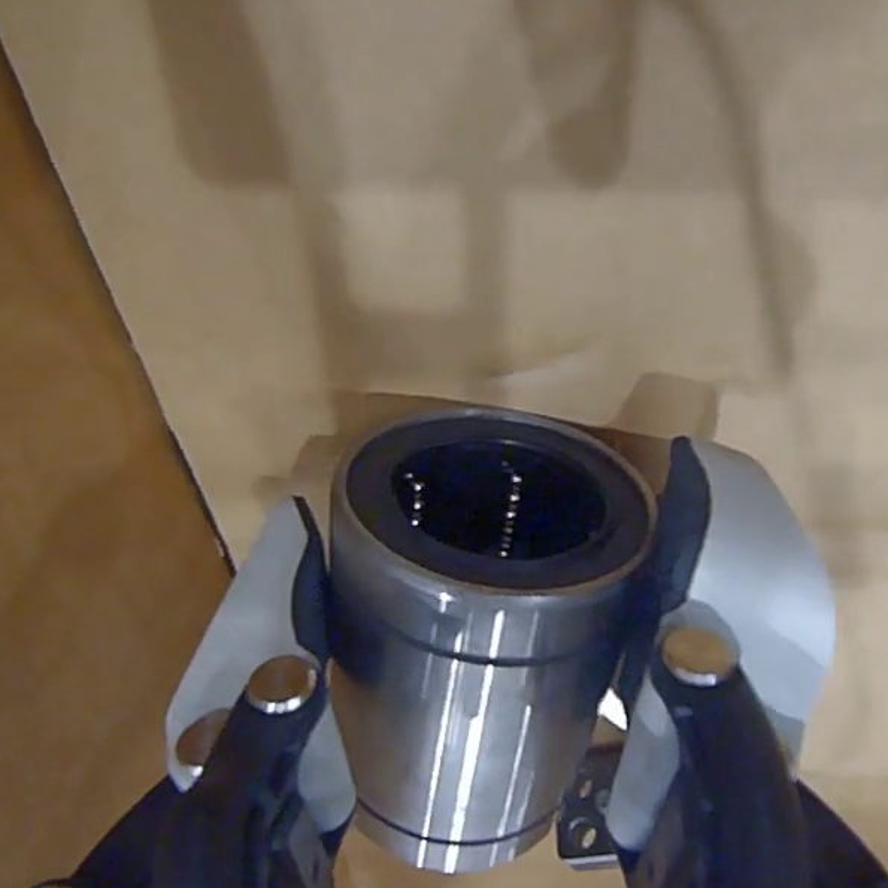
Compute the real length of the steel bearing sleeve.
Options: 0.8 inches | 1.5 inches | 3.1 inches
3.1 inches
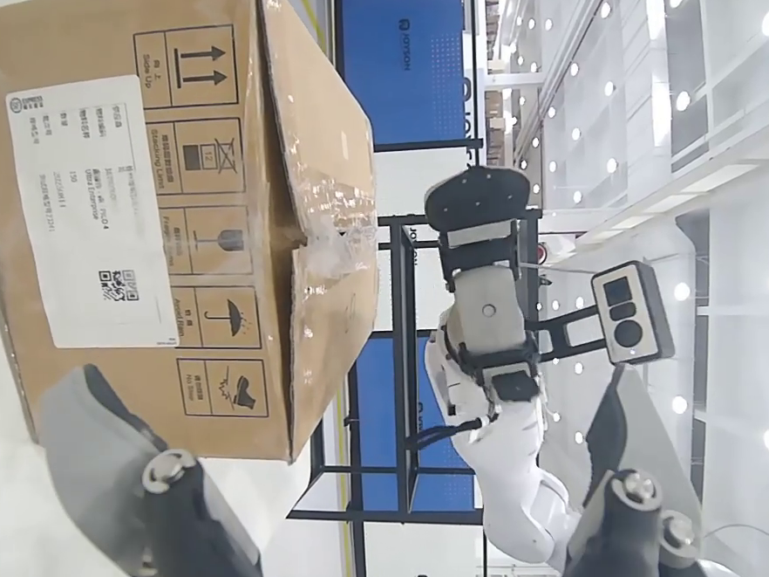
Compute the real length of the white shipping label.
Options: 18.7 inches | 5.0 inches | 2.6 inches | 9.6 inches
5.0 inches
